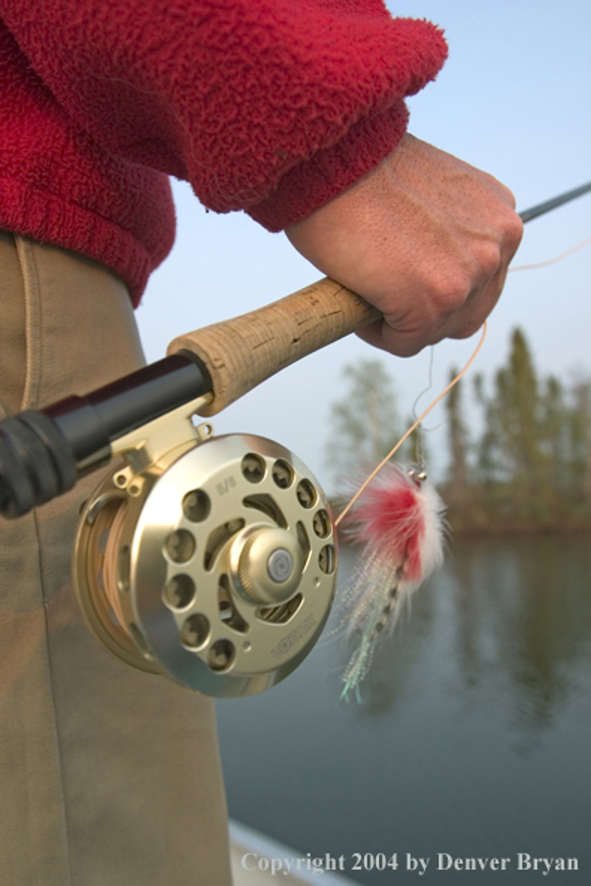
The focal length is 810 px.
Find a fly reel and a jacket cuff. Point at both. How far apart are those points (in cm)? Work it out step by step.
Fly reel: pixel (208, 560), depth ≈ 27.6 cm
Jacket cuff: pixel (332, 169), depth ≈ 31.3 cm
Offset in the image plane ≈ 15.2 cm
Depth offset = 31.3 − 27.6 = 3.7 cm
Total distance = √(offset in the image plane² + depth offset²) = √(15.2² + 3.7²) = 15.6 cm
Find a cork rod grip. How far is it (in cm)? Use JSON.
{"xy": [273, 337], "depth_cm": 32.4}
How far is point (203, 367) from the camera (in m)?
0.288
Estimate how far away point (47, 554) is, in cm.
32.1
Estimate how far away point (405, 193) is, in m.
0.330
